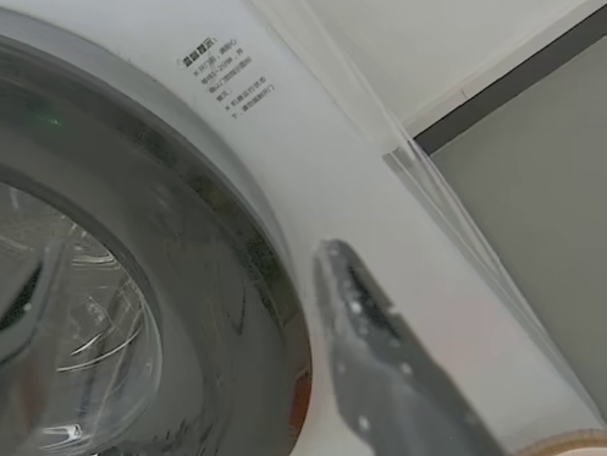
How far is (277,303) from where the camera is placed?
0.36 meters

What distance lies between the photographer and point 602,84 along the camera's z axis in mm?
954

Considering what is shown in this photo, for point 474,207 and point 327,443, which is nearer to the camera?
point 327,443

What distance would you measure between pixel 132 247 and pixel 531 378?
1.130ft

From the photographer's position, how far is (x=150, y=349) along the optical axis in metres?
0.44

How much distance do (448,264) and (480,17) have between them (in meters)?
0.65

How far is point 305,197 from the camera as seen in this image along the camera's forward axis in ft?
1.31

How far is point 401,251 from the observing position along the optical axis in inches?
17.06

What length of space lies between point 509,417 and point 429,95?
627 millimetres

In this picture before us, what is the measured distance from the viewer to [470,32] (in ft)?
3.23

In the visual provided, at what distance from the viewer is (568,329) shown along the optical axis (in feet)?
2.39

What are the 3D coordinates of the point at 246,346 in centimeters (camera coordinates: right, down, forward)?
(-3.8, 7.7, 39.0)

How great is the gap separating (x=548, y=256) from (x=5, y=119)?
0.69 metres

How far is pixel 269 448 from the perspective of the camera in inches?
17.64

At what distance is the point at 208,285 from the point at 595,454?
324mm

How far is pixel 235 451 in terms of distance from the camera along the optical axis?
0.45m

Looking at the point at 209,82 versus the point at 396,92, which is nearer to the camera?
the point at 209,82

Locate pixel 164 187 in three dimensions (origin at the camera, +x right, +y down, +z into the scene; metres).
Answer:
(-0.076, -0.022, 0.322)

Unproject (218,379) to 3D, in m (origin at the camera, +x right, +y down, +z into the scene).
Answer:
(-0.060, 0.106, 0.416)

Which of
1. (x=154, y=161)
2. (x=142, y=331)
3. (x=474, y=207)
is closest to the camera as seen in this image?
(x=154, y=161)

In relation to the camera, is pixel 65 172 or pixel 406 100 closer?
pixel 65 172

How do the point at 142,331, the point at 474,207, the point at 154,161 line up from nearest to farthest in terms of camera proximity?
the point at 154,161
the point at 142,331
the point at 474,207

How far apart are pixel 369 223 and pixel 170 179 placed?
0.501 ft
